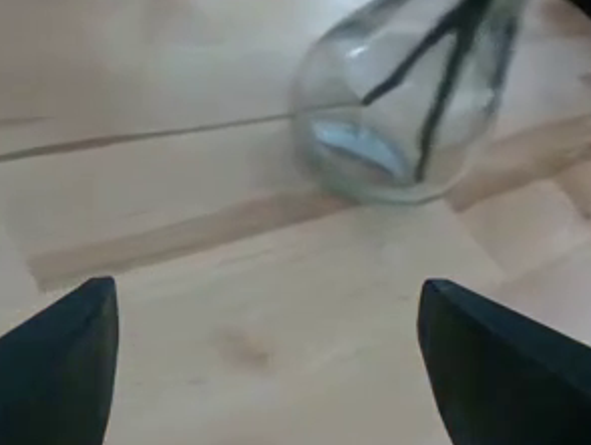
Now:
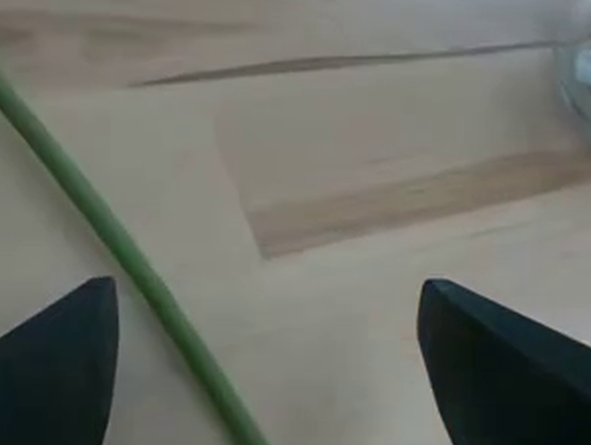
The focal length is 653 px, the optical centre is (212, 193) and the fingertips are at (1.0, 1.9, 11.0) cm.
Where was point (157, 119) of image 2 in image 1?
out of view
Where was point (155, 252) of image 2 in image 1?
out of view
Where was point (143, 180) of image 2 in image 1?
out of view
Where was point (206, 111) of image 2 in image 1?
out of view
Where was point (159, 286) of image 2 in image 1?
out of view
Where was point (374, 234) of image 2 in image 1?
[139, 269]
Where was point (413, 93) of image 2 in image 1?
[172, 160]
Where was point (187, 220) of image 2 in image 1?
out of view
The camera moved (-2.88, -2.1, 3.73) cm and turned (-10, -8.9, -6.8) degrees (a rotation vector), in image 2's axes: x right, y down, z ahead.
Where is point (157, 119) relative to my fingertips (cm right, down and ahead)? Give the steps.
Same point in image 1: out of view, so can't triangulate
Depth by eye ≈ 14.3 cm
Right of the camera = (x − centre x) × depth / focal length = (157 − 212) × 14.3 / 653 = -1.2 cm
Down from the camera = (y − centre y) × depth / focal length = (119 − 193) × 14.3 / 653 = -1.6 cm
Offset = (right, down, depth) − fingertips = (-1.2, -1.6, 14.3) − (1.0, 1.9, 11.0) = (-2.2, -3.5, 3.3) cm
Between the fingers? no
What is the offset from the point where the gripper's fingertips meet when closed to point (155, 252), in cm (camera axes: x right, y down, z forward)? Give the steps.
Same point in image 1: out of view, so can't triangulate
Depth by eye ≈ 12.8 cm
Right of the camera = (x − centre x) × depth / focal length = (155 − 212) × 12.8 / 653 = -1.1 cm
Down from the camera = (y − centre y) × depth / focal length = (252 − 193) × 12.8 / 653 = 1.2 cm
Offset = (right, down, depth) − fingertips = (-1.1, 1.2, 12.8) − (1.0, 1.9, 11.0) = (-2.1, -0.7, 1.8) cm
Between the fingers? no
